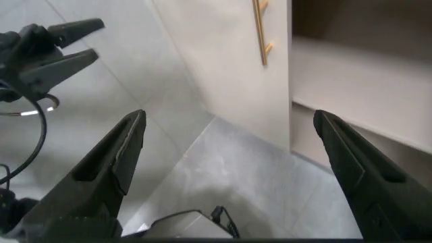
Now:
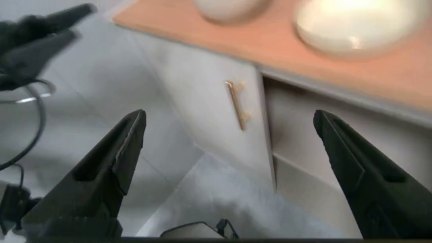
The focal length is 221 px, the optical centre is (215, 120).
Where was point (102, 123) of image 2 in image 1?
[113, 74]
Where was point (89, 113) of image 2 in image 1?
[98, 60]
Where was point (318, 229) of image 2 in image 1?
[334, 185]
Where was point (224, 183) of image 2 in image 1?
[235, 146]
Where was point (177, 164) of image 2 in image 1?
[187, 127]
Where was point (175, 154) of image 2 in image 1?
[185, 116]
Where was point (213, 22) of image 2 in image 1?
out of view
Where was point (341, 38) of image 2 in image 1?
out of view
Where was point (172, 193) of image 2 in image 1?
[182, 158]
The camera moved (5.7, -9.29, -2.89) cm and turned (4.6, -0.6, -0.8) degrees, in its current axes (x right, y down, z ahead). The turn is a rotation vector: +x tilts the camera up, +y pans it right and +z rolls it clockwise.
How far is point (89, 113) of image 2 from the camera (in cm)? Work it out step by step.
Same point in image 1: (98, 60)
Lens distortion: small
Without the rotation = (98, 60) rotated by (-4.6, 0.6, 0.8) degrees = (104, 77)
Shift in y = 77 - 113 = -36 px
Pixels from centre = 77 - 120 = -43 px
Depth = (focal length × move down - pixels from centre × move ahead) / shift = (221 × (-9.29) - (-43) × (-2.89)) / (-36) = (-2053.09 - 124.27) / (-36) = -2177.36 / (-36) = 60.5 cm
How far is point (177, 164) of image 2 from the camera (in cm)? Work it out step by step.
Same point in image 1: (187, 127)
Lens distortion: small
Without the rotation = (187, 127) rotated by (-4.6, 0.6, 0.8) degrees = (189, 144)
Shift in y = 144 - 164 = -20 px
Pixels from centre = 144 - 120 = 24 px
Depth = (focal length × move down - pixels from centre × move ahead) / shift = (221 × (-9.29) - 24 × (-2.89)) / (-20) = (-2053.09 - (-69.36)) / (-20) = -1983.73 / (-20) = 99.2 cm
